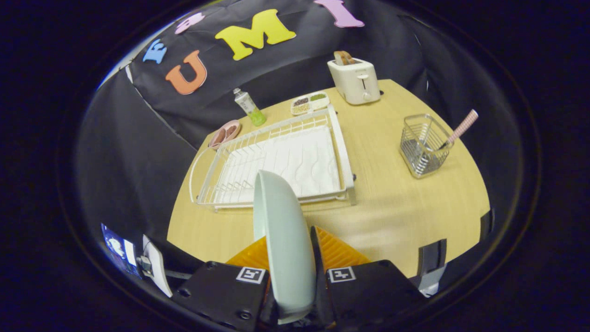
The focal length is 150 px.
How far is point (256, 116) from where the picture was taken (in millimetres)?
528

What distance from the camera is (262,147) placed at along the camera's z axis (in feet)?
1.430

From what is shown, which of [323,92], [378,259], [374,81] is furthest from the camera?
[323,92]

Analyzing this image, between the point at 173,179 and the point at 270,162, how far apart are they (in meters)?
0.812

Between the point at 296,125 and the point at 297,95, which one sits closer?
the point at 296,125

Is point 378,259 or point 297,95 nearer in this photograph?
point 378,259

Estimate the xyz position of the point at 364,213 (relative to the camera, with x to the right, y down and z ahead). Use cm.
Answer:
(11.5, 8.9, 21.7)

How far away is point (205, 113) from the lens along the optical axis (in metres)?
0.752

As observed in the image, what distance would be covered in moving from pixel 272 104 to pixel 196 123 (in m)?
0.541

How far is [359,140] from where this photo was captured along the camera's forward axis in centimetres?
32.9

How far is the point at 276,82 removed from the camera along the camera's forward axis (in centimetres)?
62.8

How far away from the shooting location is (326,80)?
1.999 ft

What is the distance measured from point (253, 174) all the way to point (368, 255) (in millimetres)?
330

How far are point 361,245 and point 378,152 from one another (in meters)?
0.216

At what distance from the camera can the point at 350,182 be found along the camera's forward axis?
0.181 meters

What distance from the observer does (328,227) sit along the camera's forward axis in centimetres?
22.5

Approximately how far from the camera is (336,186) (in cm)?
26.4

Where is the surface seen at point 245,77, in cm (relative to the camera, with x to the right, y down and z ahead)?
(-25.5, -51.2, 59.8)

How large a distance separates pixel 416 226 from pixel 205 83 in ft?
3.390

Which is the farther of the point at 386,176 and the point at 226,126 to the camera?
the point at 226,126

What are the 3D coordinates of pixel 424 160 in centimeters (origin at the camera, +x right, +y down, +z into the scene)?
(21.0, -1.2, 17.5)

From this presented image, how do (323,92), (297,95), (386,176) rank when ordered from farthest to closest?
(297,95)
(323,92)
(386,176)

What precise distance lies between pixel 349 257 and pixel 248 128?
0.628 metres
